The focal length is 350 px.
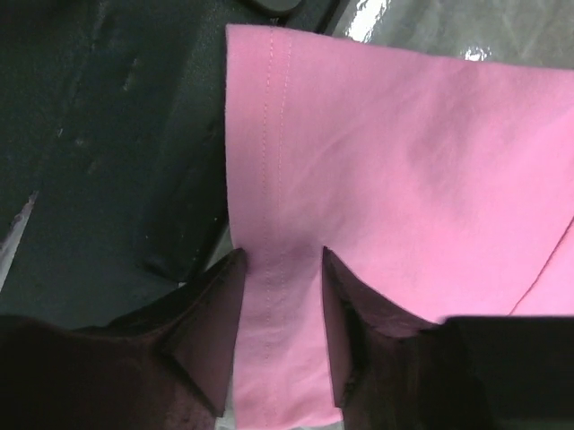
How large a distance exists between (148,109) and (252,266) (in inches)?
2.94

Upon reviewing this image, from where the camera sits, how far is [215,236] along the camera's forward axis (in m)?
0.15

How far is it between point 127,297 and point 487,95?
172mm

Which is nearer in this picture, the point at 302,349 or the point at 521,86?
the point at 521,86

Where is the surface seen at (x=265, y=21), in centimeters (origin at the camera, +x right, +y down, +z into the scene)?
(-1.0, -6.7, 12.2)

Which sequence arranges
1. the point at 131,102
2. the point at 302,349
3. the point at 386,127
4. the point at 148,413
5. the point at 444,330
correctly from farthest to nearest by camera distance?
1. the point at 302,349
2. the point at 386,127
3. the point at 131,102
4. the point at 148,413
5. the point at 444,330

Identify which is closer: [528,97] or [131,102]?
[131,102]

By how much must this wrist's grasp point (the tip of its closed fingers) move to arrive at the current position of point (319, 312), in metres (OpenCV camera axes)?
(0.018, 0.030, 0.022)

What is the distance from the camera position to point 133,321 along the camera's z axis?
7.4 cm

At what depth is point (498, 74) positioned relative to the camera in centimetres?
14.3

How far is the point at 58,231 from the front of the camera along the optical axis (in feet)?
0.43

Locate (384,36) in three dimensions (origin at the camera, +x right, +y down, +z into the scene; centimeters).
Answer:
(3.4, -6.7, 13.3)

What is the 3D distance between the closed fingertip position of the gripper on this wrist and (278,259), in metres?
0.006

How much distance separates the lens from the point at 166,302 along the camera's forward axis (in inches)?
3.50

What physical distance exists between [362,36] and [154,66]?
0.08m

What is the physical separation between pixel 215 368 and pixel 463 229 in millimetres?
127

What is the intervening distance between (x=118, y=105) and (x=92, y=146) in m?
0.02

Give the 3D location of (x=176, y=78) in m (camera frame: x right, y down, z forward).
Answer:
(-0.041, -0.047, 0.122)

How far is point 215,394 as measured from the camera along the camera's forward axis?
9.6 centimetres

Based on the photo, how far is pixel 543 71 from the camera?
14.7 cm

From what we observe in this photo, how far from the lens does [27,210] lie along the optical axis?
12.7cm

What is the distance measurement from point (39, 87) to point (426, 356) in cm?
13.7

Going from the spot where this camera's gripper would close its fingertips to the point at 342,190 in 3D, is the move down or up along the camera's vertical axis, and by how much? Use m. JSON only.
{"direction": "up", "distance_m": 0.028}

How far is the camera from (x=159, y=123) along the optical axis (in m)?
0.13

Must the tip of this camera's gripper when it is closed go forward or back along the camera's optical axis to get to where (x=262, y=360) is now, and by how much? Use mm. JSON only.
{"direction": "forward", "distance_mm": 26}

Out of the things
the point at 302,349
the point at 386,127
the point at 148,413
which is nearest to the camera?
the point at 148,413

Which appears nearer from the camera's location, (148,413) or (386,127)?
(148,413)
